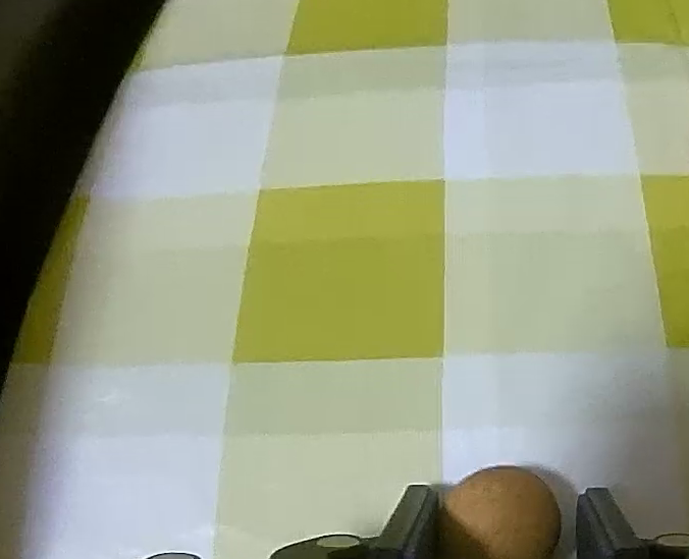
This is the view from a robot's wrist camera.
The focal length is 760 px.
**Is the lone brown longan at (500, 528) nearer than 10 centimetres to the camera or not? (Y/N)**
N

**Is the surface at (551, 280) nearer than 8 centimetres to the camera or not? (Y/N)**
N

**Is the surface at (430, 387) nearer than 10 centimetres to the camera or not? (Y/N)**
N

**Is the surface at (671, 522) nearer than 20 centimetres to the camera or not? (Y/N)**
Y

